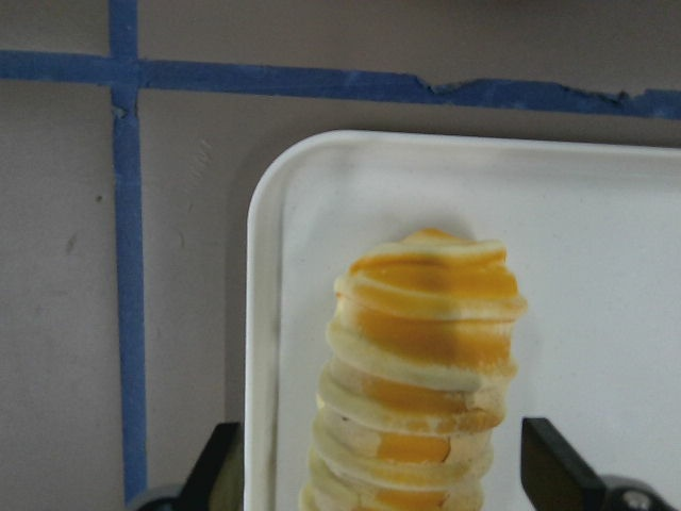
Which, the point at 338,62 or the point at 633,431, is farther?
the point at 633,431

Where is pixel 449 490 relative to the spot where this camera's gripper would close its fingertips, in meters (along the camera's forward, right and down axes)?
(0.002, 0.023, 0.019)

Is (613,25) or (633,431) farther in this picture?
(633,431)

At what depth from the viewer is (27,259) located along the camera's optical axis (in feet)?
0.622

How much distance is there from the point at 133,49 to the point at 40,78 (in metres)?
0.035

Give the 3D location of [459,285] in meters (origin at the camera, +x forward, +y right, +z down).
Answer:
(0.155, 0.036, 0.009)

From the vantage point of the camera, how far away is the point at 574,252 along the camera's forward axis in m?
0.187

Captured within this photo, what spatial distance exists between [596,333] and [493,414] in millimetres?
63

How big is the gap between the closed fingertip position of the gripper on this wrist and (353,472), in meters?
0.015

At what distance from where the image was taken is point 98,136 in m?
0.180

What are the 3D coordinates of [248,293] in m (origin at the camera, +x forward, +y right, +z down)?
(0.183, -0.035, 0.014)

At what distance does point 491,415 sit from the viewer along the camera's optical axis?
162mm

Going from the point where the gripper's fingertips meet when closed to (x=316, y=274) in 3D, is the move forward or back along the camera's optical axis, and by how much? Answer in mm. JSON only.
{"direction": "forward", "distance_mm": 28}

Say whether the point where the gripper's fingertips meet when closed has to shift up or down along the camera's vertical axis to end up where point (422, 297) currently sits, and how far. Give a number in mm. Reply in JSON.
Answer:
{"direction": "up", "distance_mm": 45}

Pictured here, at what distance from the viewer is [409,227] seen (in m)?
0.184

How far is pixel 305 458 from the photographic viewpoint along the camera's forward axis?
0.206 m

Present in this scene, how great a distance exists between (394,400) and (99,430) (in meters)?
0.130

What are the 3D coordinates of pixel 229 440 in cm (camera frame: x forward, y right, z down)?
(13.4, -3.1, 5.0)

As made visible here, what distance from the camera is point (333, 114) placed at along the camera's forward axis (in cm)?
17.8

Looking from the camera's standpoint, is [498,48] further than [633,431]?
No

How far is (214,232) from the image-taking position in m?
0.187

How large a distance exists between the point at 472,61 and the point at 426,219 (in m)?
0.058

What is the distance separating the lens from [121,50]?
173 millimetres

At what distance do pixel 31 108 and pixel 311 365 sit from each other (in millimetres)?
140

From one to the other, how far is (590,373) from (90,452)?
0.208 m
